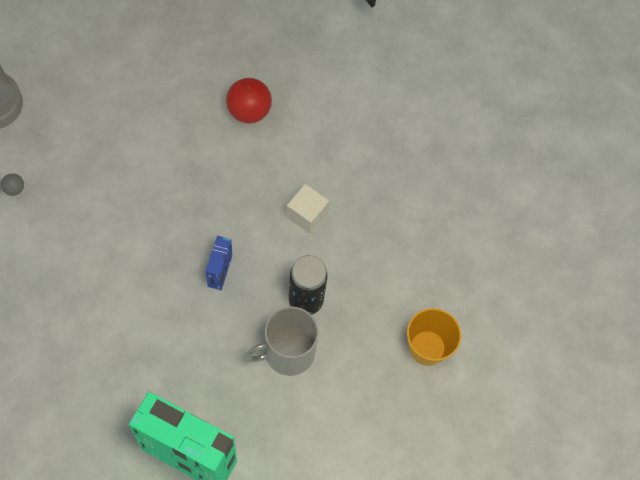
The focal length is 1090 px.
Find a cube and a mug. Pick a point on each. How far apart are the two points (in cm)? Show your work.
Cube: at (307, 208), depth ~ 189.5 cm
Mug: at (288, 340), depth ~ 185.6 cm
Offset across the image ~ 22.9 cm
Depth offset = 189.5 - 185.6 = 3.9 cm
Straight-line distance = sqrt(offset across the image**2 + depth offset**2) = sqrt(22.9**2 + 3.9**2) = 23.2 cm
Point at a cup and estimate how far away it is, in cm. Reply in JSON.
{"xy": [433, 336], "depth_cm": 187.1}
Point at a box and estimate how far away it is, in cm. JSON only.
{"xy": [183, 440], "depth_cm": 159.0}
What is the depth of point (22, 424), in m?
1.78
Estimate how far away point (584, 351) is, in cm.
187.8
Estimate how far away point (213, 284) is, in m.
1.87
